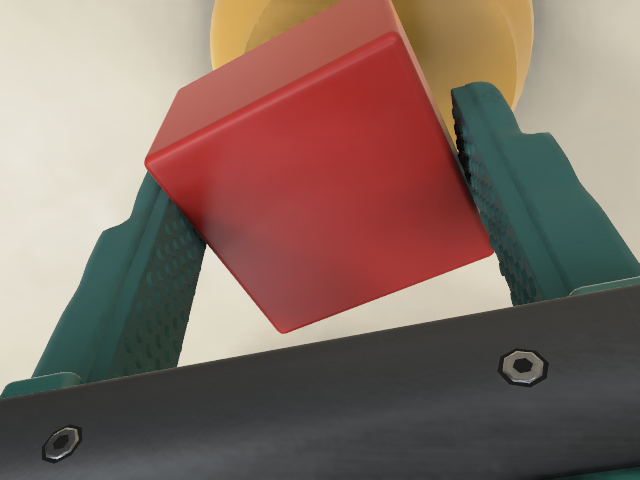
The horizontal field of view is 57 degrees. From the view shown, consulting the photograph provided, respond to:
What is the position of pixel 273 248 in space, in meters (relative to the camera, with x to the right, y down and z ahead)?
(-0.011, 0.002, 0.139)

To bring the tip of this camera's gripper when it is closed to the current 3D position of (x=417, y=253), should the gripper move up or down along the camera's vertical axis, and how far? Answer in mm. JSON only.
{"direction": "down", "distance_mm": 25}

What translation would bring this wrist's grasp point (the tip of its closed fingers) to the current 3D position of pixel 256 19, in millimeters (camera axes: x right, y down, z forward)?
(-20, -46, 30)

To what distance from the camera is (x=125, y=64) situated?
24.5 centimetres

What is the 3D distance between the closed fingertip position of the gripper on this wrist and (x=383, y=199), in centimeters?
2.7

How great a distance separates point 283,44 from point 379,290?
0.063 meters

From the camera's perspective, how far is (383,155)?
0.124m

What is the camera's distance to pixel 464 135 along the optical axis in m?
0.127

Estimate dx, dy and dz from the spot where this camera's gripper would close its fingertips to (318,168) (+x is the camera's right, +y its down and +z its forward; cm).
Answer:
(-0.1, 0.7, -2.5)

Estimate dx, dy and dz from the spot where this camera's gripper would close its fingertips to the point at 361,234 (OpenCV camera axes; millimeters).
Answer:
(9, 21, -14)

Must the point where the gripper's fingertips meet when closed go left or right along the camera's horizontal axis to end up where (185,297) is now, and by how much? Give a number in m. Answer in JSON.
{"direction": "left", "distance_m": 0.030}

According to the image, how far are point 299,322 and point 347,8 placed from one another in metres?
0.077

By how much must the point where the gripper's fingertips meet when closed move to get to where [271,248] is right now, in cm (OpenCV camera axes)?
(-1.2, 2.4, -1.2)

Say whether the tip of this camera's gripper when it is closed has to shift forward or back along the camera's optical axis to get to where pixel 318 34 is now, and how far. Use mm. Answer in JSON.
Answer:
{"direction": "back", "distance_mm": 20}

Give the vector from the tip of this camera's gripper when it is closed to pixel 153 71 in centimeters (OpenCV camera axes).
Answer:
(-7.0, -4.8, 9.6)

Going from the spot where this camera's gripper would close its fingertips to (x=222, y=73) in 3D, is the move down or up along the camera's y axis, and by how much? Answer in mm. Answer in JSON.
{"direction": "up", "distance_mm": 19}

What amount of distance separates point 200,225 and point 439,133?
0.057m

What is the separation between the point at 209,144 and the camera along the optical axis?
123 millimetres

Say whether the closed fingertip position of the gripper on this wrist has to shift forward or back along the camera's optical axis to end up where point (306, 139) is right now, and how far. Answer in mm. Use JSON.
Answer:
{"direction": "back", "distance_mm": 29}

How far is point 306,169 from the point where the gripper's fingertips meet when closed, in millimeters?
26
